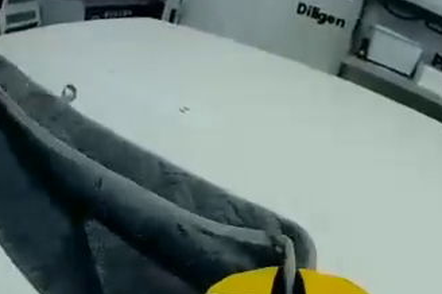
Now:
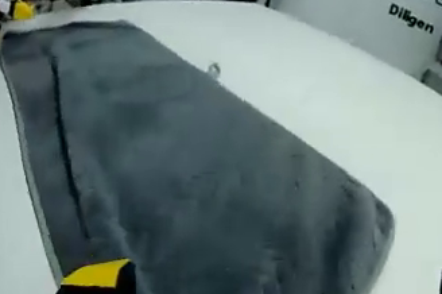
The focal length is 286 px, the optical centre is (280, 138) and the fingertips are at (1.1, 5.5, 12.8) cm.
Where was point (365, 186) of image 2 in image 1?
[263, 208]
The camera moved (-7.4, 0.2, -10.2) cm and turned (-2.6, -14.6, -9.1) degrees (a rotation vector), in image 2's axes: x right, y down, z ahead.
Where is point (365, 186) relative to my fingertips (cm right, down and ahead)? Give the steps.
Match in image 1: (263, 208)
Lens distortion: too large to triangulate
Depth by eye: about 32.1 cm
Right of the camera: about 10.0 cm
Down from the camera: about 5.7 cm
From the fingertips = (right, down, depth) - fingertips = (10.0, 5.7, 32.1) - (1.1, 5.5, 12.8) = (8.9, 0.2, 19.3) cm
If I closed now, would that point be between the fingertips? no
